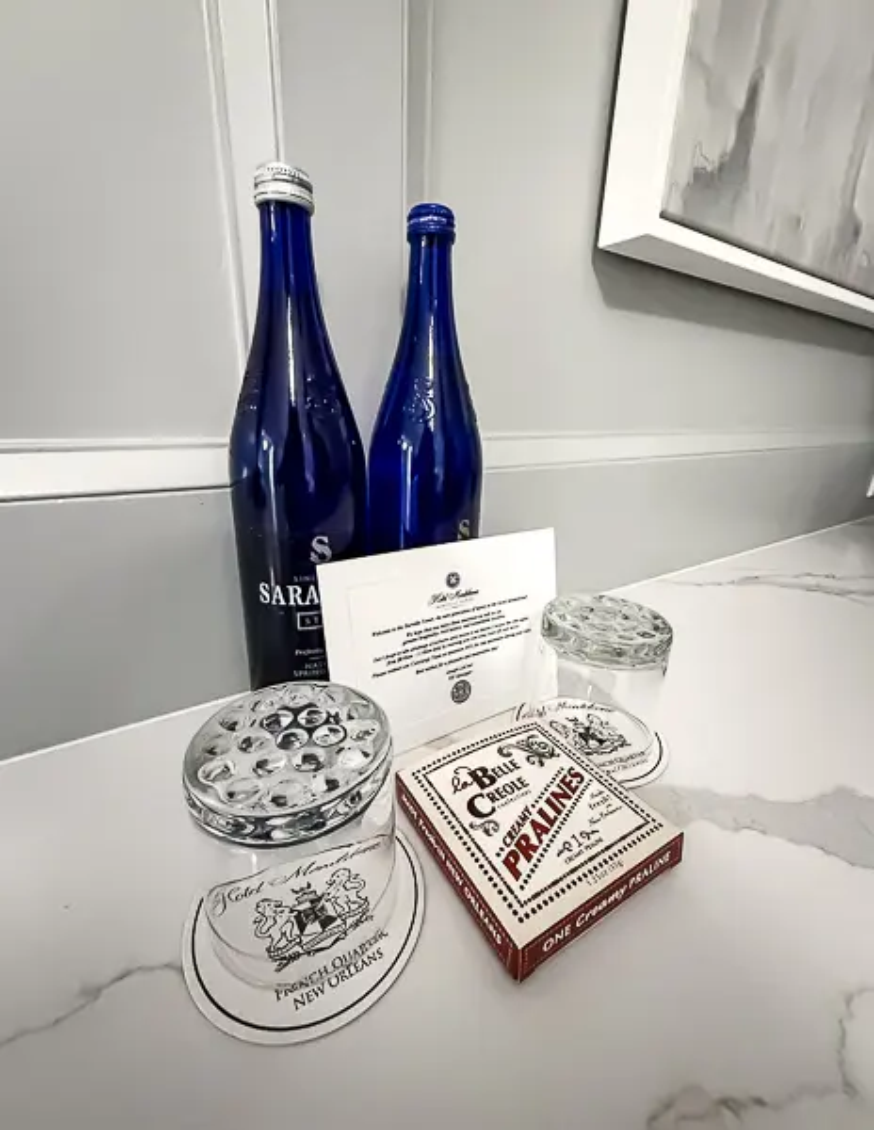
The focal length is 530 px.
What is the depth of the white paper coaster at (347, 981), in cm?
23.7
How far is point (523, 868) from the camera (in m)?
0.287
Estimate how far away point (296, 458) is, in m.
0.360
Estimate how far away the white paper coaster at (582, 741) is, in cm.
40.4
